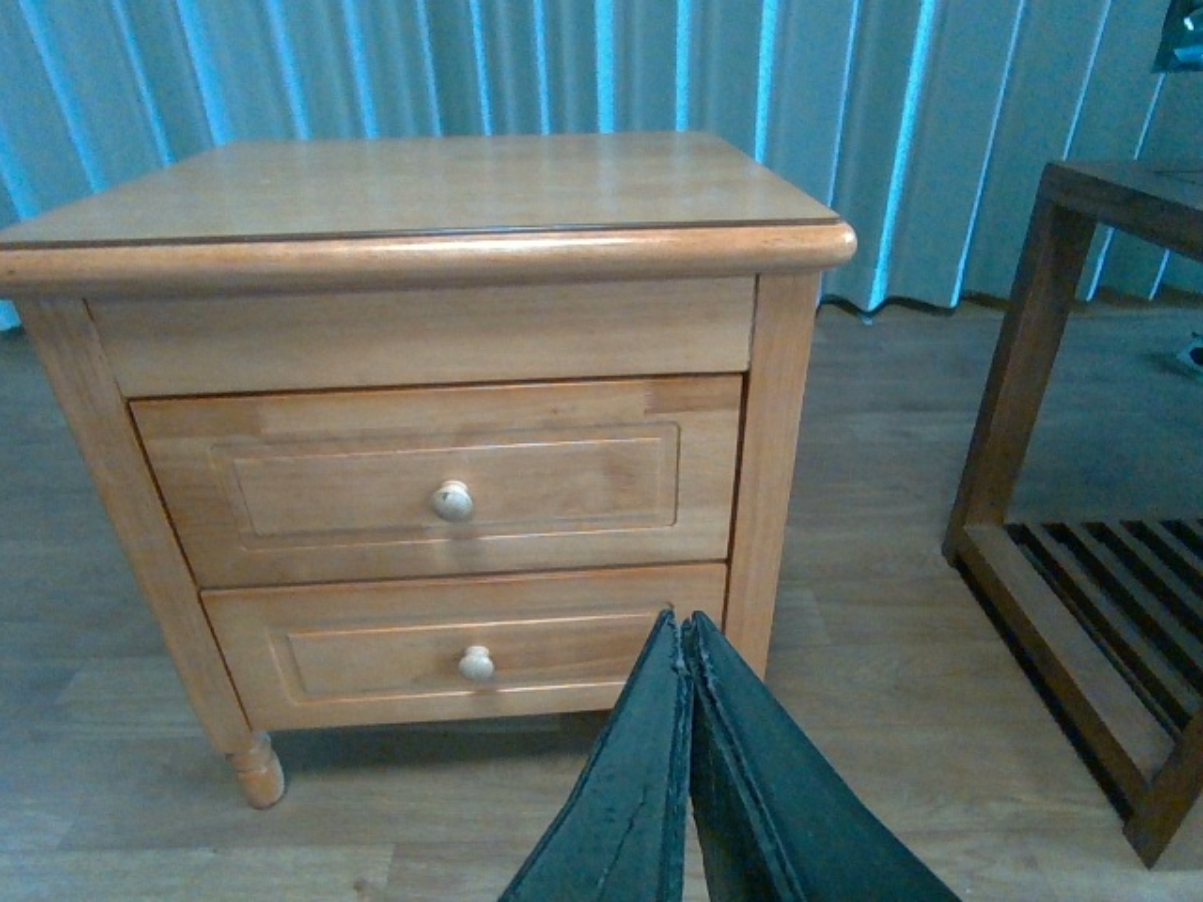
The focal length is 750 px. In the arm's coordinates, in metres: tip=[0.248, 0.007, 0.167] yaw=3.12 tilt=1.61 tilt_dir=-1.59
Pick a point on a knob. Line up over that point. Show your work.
Knob: at (453, 500)
Going straight down, the gripper lands: below the picture
Offset right in the picture ~ -0.109 m
Offset up in the picture ~ 0.324 m
Picture right, in the arm's axes = (cos(yaw), sin(yaw)) = (cos(3.12), sin(3.12)) = (-1.000, 0.022)
Picture up, in the arm's axes = (-sin(yaw), cos(yaw)) = (-0.022, -1.000)
Move = offset right * picture right + offset up * picture up = -0.109 * (-1.000, 0.022) + 0.324 * (-0.022, -1.000) = (0.102, -0.326) m
Target = tip + move = (0.248, 0.007) + (0.102, -0.326) = (0.350, -0.319) m
Distance to move = sqrt(0.102**2 + (-0.326)**2) = 0.342 m
Lined up before the move (within 0.02 m)? 0.342 >= 0.02, so no
